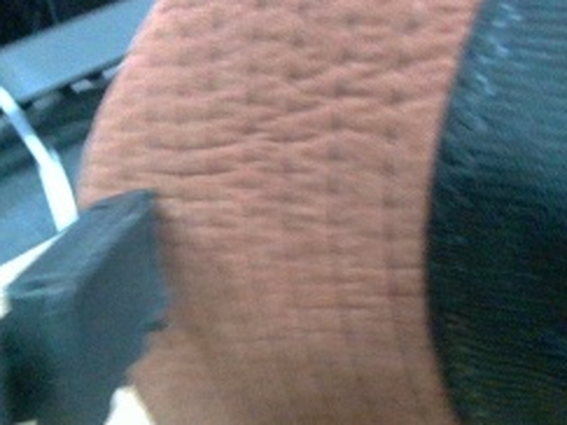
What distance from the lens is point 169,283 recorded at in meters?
0.095

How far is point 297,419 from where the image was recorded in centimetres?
9.2

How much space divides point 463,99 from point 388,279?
0.030 metres

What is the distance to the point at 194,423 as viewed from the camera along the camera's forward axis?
103 millimetres

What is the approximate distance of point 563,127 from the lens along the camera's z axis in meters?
0.069

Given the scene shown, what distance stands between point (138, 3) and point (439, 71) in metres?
1.640

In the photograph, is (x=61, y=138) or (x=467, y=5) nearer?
(x=467, y=5)

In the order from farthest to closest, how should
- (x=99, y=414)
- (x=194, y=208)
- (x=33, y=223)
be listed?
(x=33, y=223) > (x=194, y=208) > (x=99, y=414)

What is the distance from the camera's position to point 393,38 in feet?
0.250

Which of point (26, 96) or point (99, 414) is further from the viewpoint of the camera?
point (26, 96)

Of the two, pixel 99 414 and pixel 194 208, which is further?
pixel 194 208

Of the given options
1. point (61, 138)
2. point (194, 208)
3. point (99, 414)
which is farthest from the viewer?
point (61, 138)

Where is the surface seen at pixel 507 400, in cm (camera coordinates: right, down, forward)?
(3.5, 2.9, 7.8)

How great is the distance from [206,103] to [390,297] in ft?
0.149

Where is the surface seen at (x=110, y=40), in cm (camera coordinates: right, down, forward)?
(-52.4, -52.2, 154.2)

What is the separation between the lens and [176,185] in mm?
93

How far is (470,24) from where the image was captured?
0.072 metres

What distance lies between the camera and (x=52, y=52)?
1.475m

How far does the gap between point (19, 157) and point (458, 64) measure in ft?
6.284

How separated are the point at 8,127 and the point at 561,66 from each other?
6.761 feet

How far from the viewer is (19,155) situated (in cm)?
175.1

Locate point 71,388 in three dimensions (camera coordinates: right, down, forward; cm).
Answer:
(-2.6, 2.2, 6.4)
